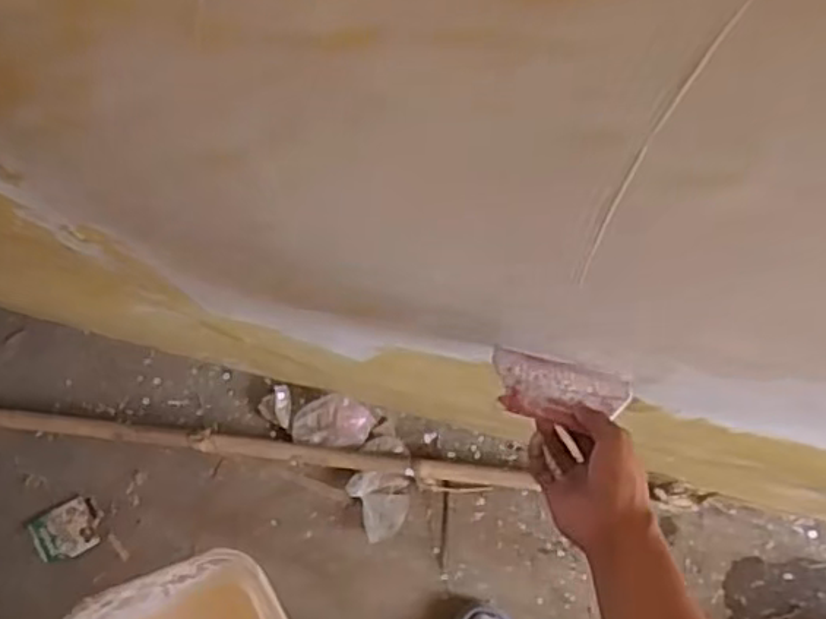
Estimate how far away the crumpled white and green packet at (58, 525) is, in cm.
147.9
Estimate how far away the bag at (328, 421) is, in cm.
141.1
